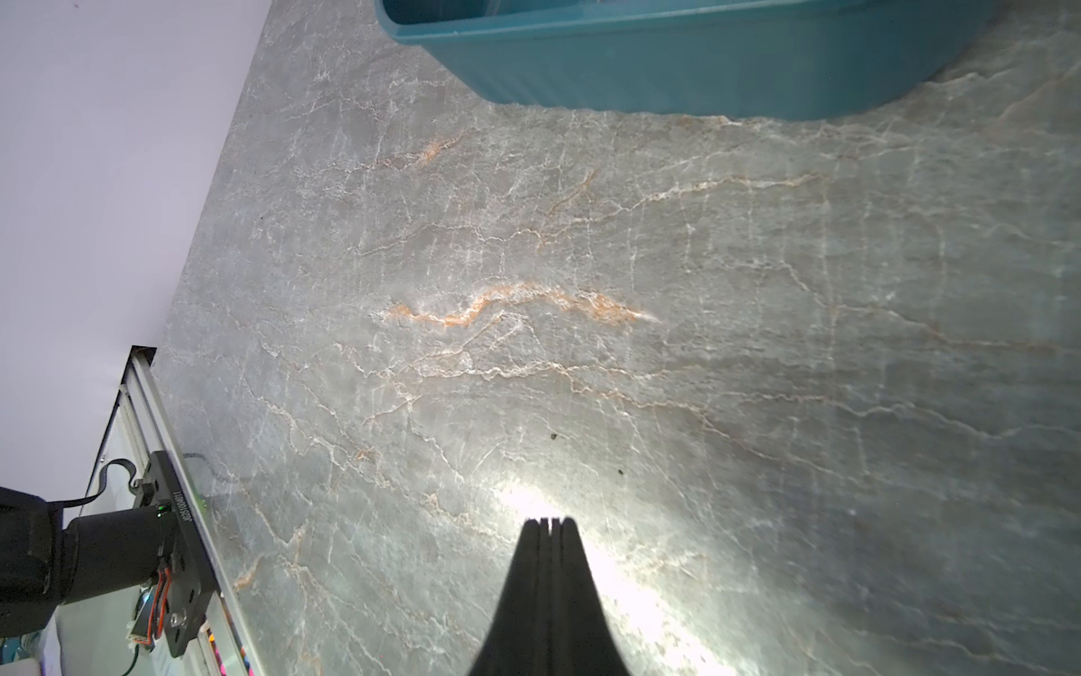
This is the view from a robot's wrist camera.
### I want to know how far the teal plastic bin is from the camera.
4.2 inches

